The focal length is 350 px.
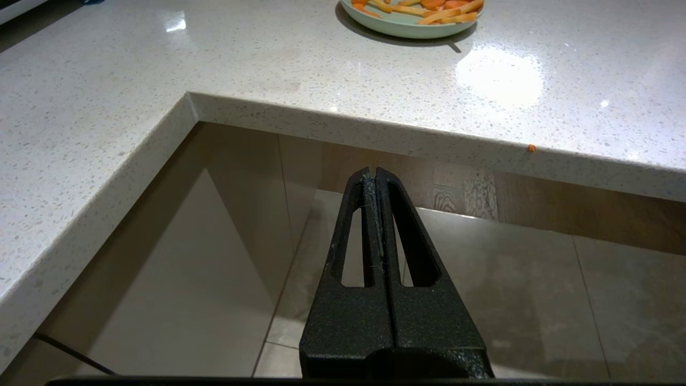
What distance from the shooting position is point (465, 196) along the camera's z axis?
1412 mm

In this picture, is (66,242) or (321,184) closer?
(66,242)

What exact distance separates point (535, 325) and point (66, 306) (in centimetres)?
118.3

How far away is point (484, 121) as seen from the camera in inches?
12.77

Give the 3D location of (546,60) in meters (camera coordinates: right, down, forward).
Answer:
(0.241, -0.166, 0.412)

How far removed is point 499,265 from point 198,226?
3.532 feet

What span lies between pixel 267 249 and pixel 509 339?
2.565 ft

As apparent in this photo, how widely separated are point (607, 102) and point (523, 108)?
0.319 ft

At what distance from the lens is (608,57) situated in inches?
16.76

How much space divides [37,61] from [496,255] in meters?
1.271

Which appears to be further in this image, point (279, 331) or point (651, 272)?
point (651, 272)

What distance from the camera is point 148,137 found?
0.952 ft

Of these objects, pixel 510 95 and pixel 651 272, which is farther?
pixel 651 272

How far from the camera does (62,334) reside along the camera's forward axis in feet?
0.860

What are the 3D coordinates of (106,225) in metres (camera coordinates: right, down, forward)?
(-0.181, 0.020, 0.261)

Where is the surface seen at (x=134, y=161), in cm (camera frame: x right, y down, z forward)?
(-16.9, -3.1, 27.7)

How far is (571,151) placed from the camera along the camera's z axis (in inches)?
11.95

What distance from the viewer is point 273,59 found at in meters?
0.381

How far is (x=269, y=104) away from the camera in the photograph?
0.327 m

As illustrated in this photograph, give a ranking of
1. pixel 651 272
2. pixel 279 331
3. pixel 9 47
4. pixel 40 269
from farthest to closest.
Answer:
pixel 651 272
pixel 279 331
pixel 9 47
pixel 40 269

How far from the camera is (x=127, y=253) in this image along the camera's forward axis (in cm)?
31.5

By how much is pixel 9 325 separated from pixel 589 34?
2.177ft

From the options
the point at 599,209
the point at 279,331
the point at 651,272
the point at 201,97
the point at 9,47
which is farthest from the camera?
the point at 599,209
